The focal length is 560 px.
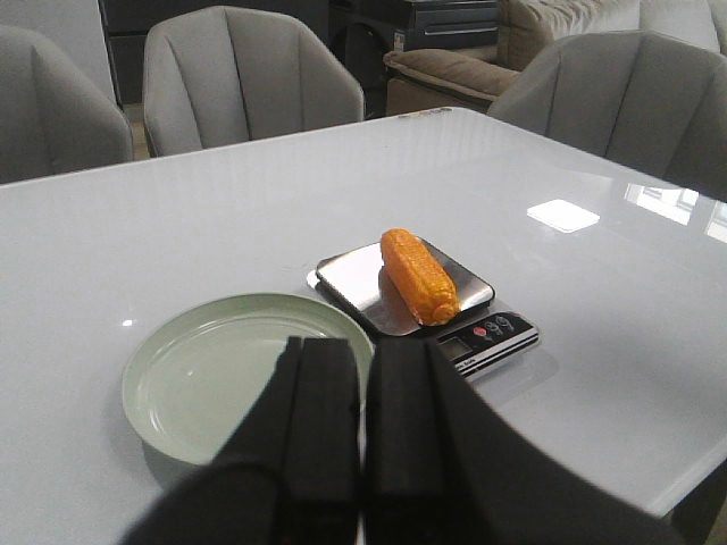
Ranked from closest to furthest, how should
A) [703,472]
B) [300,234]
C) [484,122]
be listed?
1. [703,472]
2. [300,234]
3. [484,122]

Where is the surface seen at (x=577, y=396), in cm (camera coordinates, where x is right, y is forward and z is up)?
(18.1, 47.6, -12.7)

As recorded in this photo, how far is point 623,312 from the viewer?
0.582 metres

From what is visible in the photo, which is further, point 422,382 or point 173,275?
point 173,275

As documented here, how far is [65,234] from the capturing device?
673 millimetres

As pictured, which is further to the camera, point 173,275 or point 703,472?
point 173,275

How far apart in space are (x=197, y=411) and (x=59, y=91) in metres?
0.809

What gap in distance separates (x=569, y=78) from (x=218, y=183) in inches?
30.06

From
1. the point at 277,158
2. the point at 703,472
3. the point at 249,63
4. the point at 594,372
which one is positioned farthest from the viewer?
the point at 249,63

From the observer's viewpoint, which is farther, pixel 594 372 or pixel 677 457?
pixel 594 372

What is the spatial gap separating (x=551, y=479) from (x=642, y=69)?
1.217 m

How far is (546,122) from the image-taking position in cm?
118.4

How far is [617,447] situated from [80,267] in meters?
0.553

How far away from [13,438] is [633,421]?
477mm

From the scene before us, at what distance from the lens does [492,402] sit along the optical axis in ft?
1.525

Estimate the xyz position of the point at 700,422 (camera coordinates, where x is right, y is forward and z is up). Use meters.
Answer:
(0.273, 0.456, -0.143)

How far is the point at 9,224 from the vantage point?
689 mm

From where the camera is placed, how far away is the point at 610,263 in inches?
26.19

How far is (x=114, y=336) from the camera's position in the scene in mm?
516

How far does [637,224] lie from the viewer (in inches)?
29.73

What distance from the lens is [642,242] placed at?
28.05 inches

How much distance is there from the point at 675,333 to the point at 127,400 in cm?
50.3

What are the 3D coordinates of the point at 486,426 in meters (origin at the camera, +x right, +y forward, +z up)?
(0.018, 0.080, -0.026)
